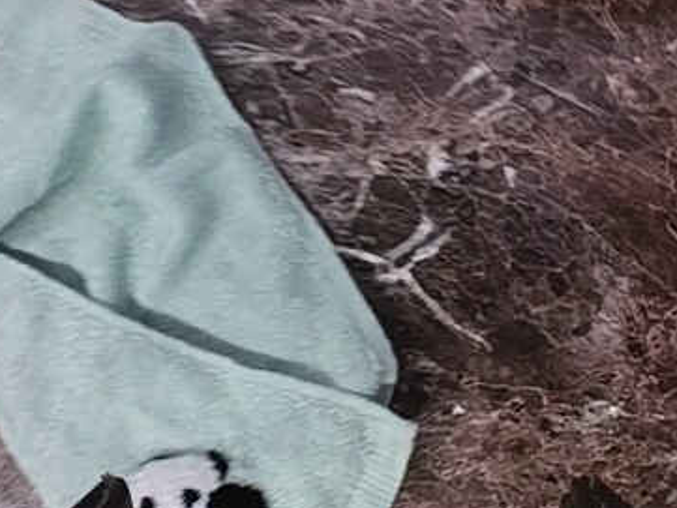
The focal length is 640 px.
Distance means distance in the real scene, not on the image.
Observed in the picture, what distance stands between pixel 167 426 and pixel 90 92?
157mm

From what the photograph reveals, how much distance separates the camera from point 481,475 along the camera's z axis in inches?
9.14

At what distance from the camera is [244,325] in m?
0.258

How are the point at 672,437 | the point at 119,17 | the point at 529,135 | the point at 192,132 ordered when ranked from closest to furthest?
the point at 672,437, the point at 529,135, the point at 192,132, the point at 119,17

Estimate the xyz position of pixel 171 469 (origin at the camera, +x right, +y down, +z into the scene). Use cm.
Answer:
(-6.5, 8.5, 23.7)

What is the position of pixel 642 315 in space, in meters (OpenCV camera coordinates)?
(0.120, 0.026, 0.235)

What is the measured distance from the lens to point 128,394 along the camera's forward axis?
0.255 meters

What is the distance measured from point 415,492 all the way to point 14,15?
1.062 ft

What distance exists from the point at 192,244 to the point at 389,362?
9.7 centimetres

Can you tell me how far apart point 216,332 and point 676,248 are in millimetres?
191

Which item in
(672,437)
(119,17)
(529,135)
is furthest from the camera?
(119,17)

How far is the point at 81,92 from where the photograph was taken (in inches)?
11.39

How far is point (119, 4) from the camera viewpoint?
308mm

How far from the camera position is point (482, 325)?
0.245 meters

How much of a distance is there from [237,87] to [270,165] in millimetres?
44

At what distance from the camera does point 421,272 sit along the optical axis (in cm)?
25.3

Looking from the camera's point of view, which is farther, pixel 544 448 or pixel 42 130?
pixel 42 130

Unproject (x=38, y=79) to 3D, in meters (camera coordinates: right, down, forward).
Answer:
(-0.159, -0.089, 0.305)

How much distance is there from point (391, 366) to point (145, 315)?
0.105 metres

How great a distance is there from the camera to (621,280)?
0.783 feet

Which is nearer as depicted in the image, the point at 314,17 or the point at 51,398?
the point at 51,398

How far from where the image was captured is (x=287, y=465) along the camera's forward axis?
239 millimetres

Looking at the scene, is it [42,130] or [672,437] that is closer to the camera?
[672,437]
